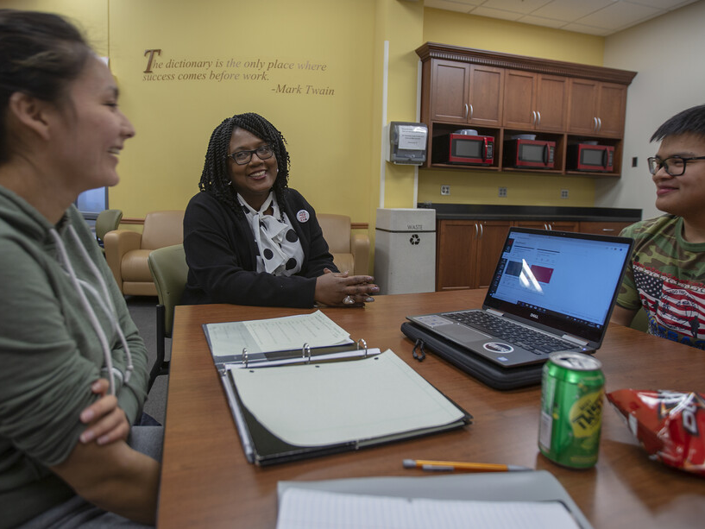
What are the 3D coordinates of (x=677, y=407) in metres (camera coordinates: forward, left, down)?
(0.57, -0.40, 0.18)

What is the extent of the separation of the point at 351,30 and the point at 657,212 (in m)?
3.80

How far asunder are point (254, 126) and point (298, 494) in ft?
5.21

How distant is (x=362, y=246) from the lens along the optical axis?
417 centimetres

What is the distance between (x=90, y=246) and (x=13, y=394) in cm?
47

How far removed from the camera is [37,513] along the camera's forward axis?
62cm

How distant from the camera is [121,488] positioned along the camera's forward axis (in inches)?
23.8

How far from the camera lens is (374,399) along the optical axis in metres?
0.70

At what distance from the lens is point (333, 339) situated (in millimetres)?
1006

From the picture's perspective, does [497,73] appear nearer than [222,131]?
No

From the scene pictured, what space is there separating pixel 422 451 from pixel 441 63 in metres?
4.42

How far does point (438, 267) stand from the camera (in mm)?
4398

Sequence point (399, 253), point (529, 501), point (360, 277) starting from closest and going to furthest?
1. point (529, 501)
2. point (360, 277)
3. point (399, 253)

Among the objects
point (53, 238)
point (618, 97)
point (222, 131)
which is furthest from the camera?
point (618, 97)

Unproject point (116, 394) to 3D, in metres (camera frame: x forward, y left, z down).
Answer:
(0.76, 0.41, 0.23)

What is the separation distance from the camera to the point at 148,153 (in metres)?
4.47

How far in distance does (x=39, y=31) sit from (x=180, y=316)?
0.77 metres

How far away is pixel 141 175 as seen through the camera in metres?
4.49

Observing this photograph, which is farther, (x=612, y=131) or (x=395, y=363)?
(x=612, y=131)

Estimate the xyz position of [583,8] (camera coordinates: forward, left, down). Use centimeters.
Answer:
(471, -236, -263)

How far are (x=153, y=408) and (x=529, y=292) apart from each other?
1829 mm

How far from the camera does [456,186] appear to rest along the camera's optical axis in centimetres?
511

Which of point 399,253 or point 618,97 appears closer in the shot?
point 399,253
